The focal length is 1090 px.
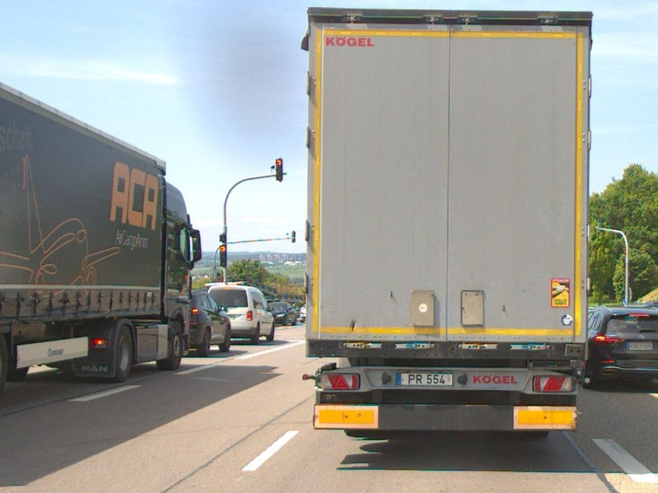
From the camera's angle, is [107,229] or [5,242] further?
[107,229]

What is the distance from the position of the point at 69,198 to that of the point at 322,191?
24.9 feet

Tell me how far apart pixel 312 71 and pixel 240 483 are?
347 cm

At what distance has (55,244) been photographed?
52.8 ft

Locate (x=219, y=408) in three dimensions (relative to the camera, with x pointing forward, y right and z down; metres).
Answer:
(15.31, -1.50, 2.14)

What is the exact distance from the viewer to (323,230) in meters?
9.90

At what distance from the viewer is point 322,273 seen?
9884mm

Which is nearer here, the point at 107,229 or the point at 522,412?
the point at 522,412

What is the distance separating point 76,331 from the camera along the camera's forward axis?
60.3 feet

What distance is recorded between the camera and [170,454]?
10.8 meters

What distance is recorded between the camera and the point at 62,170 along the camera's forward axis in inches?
636

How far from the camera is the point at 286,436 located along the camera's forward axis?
12235 millimetres

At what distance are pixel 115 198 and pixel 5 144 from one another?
4.72m

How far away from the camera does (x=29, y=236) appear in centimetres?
1501

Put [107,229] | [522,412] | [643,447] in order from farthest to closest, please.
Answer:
1. [107,229]
2. [643,447]
3. [522,412]

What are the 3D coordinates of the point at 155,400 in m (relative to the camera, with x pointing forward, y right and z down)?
(16.50, -2.55, 2.18)

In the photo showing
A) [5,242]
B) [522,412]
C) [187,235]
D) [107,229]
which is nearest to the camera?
[522,412]

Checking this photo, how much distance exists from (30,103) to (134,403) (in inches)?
166

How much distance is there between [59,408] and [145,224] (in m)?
5.92

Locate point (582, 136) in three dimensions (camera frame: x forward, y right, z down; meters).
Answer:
(9.52, 2.23, -0.93)

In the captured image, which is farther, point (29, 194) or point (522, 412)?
point (29, 194)

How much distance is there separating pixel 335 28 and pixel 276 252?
195cm

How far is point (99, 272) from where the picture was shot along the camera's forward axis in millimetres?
18043
